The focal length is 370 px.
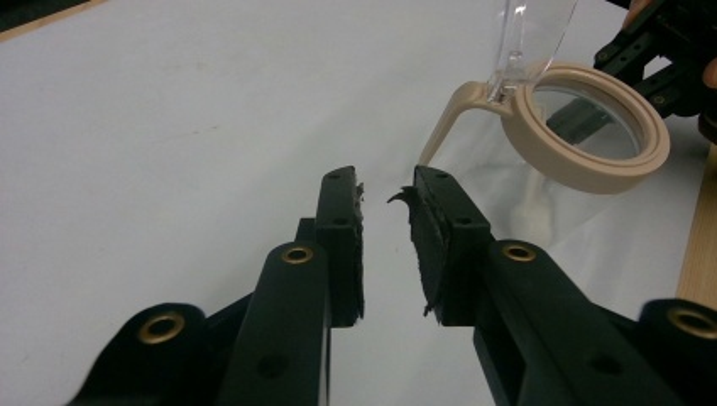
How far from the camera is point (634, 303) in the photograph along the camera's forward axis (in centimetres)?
23.5

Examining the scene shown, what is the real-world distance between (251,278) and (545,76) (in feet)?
0.65

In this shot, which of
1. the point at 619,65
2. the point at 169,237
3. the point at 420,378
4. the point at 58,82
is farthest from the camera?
the point at 58,82

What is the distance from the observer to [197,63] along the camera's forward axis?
0.989 ft

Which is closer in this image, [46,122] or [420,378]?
[420,378]

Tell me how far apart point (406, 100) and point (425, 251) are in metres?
0.24

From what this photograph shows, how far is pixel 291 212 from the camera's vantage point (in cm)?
23.8

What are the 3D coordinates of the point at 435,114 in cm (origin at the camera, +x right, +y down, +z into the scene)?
(6.4, -7.5, 30.8)

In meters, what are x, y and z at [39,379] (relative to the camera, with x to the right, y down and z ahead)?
(-0.149, 0.083, 0.171)

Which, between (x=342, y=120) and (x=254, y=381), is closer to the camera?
(x=254, y=381)

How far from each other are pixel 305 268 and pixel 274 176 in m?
0.19

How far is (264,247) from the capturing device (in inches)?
8.72

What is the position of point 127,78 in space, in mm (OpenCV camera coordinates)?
(-178, -96, 281)

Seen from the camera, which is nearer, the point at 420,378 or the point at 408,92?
the point at 420,378

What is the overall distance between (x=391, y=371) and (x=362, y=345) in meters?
0.02

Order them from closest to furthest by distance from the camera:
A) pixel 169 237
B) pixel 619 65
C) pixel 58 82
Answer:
pixel 169 237
pixel 619 65
pixel 58 82

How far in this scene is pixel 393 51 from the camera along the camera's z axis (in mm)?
348

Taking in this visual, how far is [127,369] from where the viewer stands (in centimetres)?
5.2

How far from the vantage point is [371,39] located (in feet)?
1.16

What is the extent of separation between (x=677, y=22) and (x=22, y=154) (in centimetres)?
42.5

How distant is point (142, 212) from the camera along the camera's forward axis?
223mm

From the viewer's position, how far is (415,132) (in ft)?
0.96

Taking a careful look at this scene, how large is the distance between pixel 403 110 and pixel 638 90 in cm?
16.1
